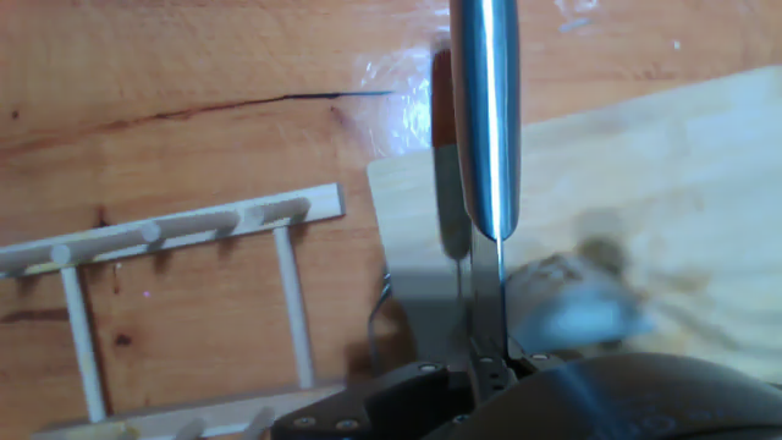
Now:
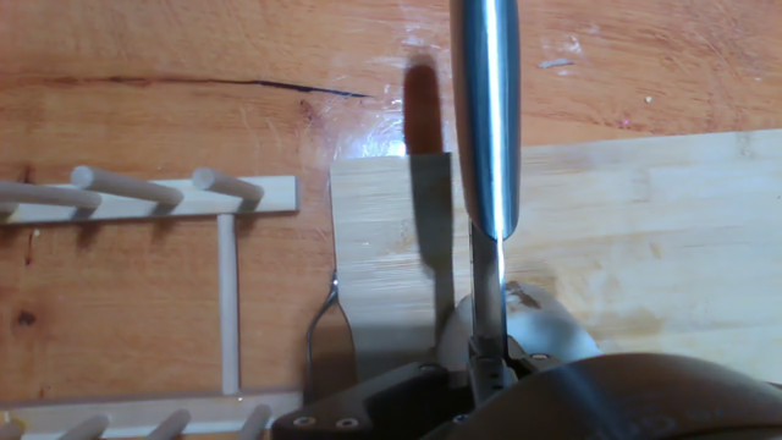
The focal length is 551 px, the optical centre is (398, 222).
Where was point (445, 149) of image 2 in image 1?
hidden
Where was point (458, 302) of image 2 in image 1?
hidden
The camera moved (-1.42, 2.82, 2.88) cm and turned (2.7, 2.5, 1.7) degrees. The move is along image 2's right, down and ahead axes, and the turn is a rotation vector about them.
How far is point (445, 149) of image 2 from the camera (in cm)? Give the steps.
Match in image 1: hidden, so can't triangulate
Estimated depth ≈ 32.6 cm
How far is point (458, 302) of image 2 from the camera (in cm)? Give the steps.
Match in image 1: hidden, so can't triangulate
Estimated depth ≈ 30.6 cm
